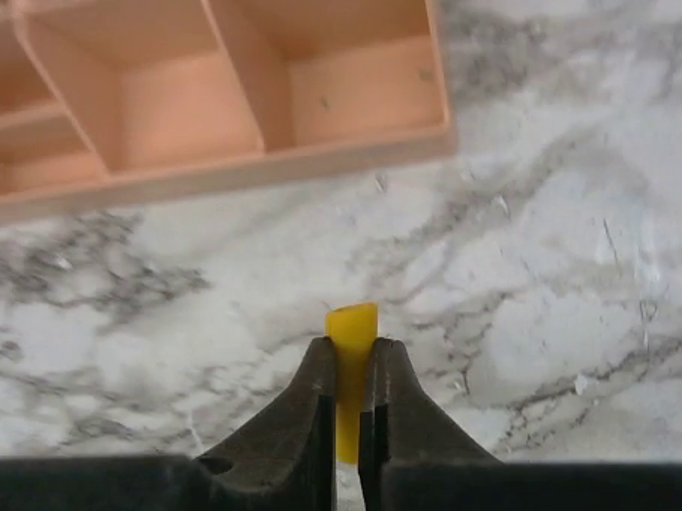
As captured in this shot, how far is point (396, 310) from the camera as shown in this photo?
11.12 inches

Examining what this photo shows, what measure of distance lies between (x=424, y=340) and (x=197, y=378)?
12.0 cm

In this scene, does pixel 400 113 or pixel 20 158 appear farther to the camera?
pixel 20 158

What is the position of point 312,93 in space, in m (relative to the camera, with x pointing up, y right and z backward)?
(0.081, -0.014, -0.303)

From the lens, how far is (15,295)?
1.130 ft

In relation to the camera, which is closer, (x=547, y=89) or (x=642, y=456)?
(x=642, y=456)

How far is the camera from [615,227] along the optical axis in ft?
0.846

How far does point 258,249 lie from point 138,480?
27.3 cm

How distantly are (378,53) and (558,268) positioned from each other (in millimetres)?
137

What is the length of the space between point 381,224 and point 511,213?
0.062 meters

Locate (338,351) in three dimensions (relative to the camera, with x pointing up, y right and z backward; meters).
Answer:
(-0.022, -0.001, -0.134)

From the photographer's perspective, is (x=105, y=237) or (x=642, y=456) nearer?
(x=642, y=456)

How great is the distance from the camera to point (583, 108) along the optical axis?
10.51 inches

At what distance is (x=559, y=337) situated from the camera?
26.0cm

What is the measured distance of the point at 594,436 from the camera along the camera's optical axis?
251mm

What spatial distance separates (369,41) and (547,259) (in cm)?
13.6

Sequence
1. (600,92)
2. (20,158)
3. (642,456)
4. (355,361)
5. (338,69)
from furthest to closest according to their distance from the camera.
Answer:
1. (20,158)
2. (338,69)
3. (600,92)
4. (642,456)
5. (355,361)

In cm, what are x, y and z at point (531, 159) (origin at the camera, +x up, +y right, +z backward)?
(4.5, 8.9, -27.1)

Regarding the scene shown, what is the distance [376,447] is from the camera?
8.4 cm

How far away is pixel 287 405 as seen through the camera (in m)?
0.099

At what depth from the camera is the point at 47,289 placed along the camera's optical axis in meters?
0.339

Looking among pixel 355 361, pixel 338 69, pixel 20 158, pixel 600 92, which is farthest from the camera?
pixel 20 158

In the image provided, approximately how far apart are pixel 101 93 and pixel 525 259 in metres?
0.213
